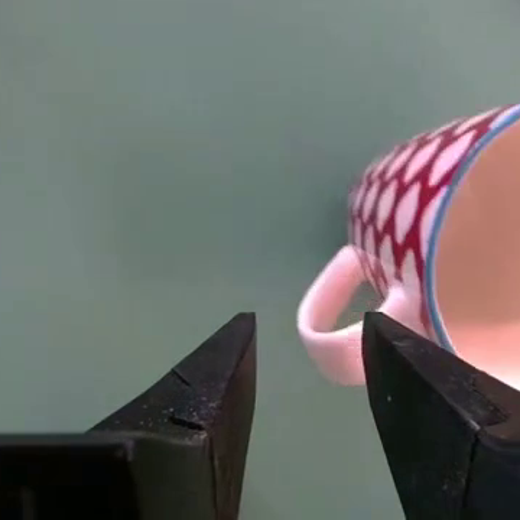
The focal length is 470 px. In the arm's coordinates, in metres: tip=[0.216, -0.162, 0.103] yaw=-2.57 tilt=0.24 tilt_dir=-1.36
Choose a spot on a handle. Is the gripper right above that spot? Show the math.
Handle: at (334, 345)
Where the gripper would land: (278, 267)
Offset right in the picture ≈ 0.008 m
Offset up in the picture ≈ -0.011 m
Picture right, in the arm's axes = (cos(yaw), sin(yaw)) = (cos(-2.57), sin(-2.57)) = (-0.841, -0.541)
Picture up, in the arm's axes = (-sin(yaw), cos(yaw)) = (0.541, -0.841)
Move = offset right × picture right + offset up × picture up = 0.008 × (-0.841, -0.541) + (-0.011) × (0.541, -0.841) = (-0.013, 0.005) m
New position = tip + move = (0.216, -0.162) + (-0.013, 0.005) = (0.203, -0.157) m
Length of the move = √((-0.013)² + 0.005²) = 0.014 m
Lined up (within 0.02 m)? 0.014 < 0.02, so yes
